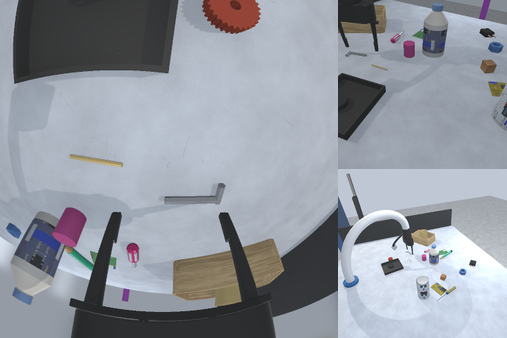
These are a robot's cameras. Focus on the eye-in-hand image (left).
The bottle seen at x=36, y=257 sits 5.1 in from the camera.
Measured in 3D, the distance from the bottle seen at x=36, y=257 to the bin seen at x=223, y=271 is 10.8 in.
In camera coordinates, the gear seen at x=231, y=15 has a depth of 2.1 in.
